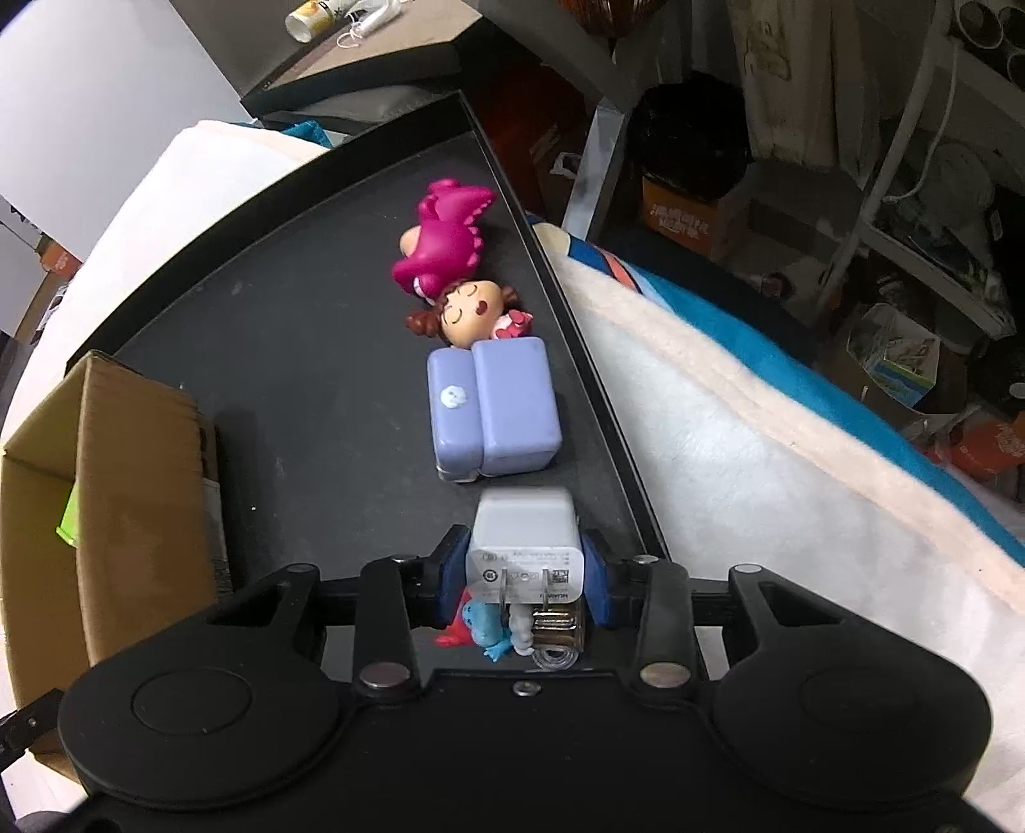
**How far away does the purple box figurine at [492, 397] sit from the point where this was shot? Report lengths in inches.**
6.3 in.

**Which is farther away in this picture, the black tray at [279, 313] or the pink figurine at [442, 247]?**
The black tray.

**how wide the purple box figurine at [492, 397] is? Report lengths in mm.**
42 mm.

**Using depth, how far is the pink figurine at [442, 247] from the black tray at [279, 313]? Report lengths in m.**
0.118 m.

